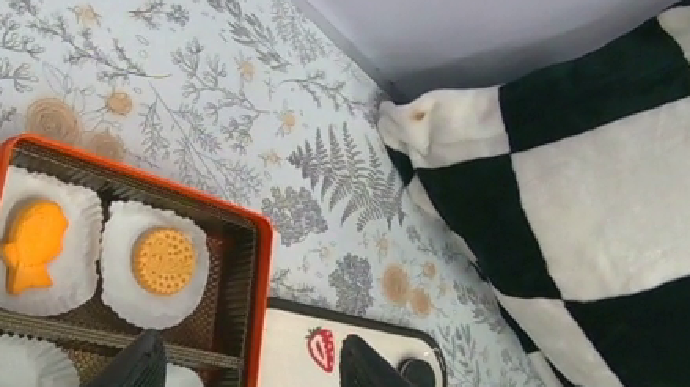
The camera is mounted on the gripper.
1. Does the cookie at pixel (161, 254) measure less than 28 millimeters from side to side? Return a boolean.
false
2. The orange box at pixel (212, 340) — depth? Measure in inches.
~20.0 inches
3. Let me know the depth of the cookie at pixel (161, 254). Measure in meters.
~0.484 meters
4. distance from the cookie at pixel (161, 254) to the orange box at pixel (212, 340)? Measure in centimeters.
~7.8 centimeters
